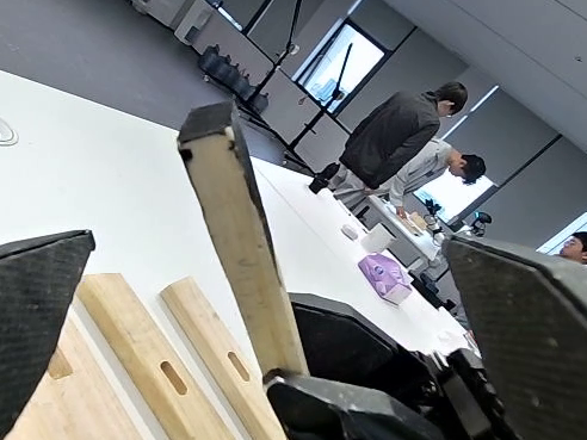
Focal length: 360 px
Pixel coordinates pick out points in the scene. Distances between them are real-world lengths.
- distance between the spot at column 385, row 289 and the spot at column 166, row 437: 0.74m
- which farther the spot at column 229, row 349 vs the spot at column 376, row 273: the spot at column 376, row 273
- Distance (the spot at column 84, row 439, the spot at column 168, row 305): 0.17m
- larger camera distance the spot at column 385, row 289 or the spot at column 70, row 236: the spot at column 385, row 289
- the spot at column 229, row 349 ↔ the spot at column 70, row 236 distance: 0.29m
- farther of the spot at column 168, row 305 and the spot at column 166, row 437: the spot at column 168, row 305
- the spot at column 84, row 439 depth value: 0.20m
